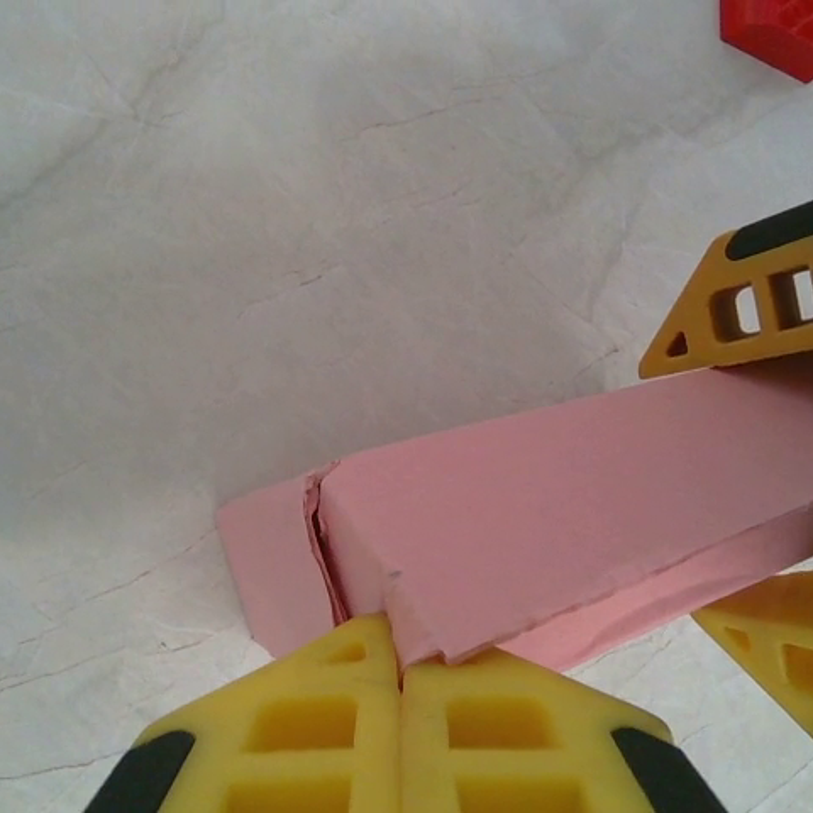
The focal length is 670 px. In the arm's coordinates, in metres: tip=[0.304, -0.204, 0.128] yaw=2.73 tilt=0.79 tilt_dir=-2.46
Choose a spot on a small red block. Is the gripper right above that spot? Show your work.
Small red block: pixel (776, 31)
Going straight down, the gripper lands at: (249, 614)
Error right in the picture ≈ 0.242 m
Error up in the picture ≈ 0.263 m
Picture right, in the arm's axes = (cos(yaw), sin(yaw)) = (cos(2.73), sin(2.73)) = (-0.916, 0.400)
Picture up, in the arm's axes = (-sin(yaw), cos(yaw)) = (-0.400, -0.916)
Move = error right · picture right + error up · picture up = 0.242 · (-0.916, 0.400) + 0.263 · (-0.400, -0.916) = (-0.327, -0.144) m
New position = tip + move = (0.304, -0.204) + (-0.327, -0.144) = (-0.023, -0.348) m
Distance to move = √((-0.327)² + (-0.144)²) = 0.357 m
Lined up (within 0.02 m)? 0.357 ≥ 0.02, so no
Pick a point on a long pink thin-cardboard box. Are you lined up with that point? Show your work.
Long pink thin-cardboard box: pixel (608, 508)
Going straight down, the gripper lands at: (249, 614)
Error right in the picture ≈ 0.028 m
Error up in the picture ≈ 0.021 m
Picture right, in the arm's axes = (cos(yaw), sin(yaw)) = (cos(2.73), sin(2.73)) = (-0.916, 0.400)
Picture up, in the arm's axes = (-sin(yaw), cos(yaw)) = (-0.400, -0.916)
Move = error right · picture right + error up · picture up = 0.028 · (-0.916, 0.400) + 0.021 · (-0.400, -0.916) = (-0.034, -0.008) m
New position = tip + move = (0.304, -0.204) + (-0.034, -0.008) = (0.270, -0.212) m
Distance to move = √((-0.034)² + (-0.008)²) = 0.035 m
Lined up (within 0.02 m)? 0.035 ≥ 0.02, so no
